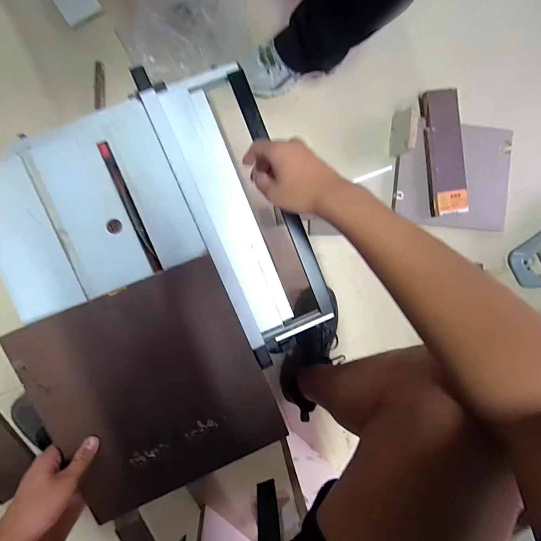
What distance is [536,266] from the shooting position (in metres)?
0.854

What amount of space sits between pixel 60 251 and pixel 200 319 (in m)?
0.217

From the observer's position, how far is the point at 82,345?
1.436 feet

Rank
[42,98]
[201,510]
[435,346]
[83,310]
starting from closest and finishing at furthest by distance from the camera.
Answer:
[435,346], [83,310], [42,98], [201,510]

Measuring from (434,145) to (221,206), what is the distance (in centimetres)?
59.8

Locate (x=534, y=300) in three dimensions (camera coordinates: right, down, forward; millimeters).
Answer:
(747, 85, 910)

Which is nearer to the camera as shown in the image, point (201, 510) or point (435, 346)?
point (435, 346)

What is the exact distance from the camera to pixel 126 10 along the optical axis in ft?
2.272

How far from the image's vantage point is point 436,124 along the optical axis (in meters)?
0.770

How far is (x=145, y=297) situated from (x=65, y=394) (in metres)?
0.172

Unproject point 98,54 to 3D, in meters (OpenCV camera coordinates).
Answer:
(-0.394, -0.495, 0.724)

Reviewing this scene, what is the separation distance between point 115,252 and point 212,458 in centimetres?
33.1

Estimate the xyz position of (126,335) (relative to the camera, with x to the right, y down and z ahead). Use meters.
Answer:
(-0.205, 0.093, 0.453)

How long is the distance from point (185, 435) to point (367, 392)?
0.884 feet

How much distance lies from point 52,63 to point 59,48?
0.036m

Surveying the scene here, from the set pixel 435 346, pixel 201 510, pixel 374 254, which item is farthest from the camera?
pixel 201 510

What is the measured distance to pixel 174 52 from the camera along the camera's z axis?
0.668 m

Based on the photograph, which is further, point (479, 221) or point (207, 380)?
point (479, 221)

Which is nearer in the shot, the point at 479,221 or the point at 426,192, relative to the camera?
the point at 426,192

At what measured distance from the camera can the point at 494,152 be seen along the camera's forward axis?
829 mm

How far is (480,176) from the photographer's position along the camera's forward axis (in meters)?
0.861

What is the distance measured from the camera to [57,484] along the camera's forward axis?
1.297 feet

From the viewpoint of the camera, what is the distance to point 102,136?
440mm
